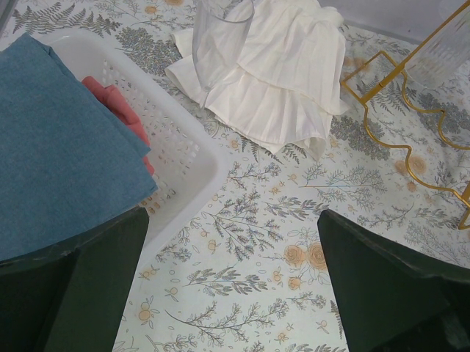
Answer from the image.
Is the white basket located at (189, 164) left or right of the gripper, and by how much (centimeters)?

left 5.4 cm

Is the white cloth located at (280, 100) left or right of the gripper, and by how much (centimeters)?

right 7.4 cm

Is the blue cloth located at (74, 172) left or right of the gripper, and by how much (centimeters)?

left 16.4 cm

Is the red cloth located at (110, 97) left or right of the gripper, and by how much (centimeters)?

left 14.9 cm

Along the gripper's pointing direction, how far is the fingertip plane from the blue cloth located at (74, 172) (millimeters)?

~112 mm

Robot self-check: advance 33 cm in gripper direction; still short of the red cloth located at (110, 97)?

no

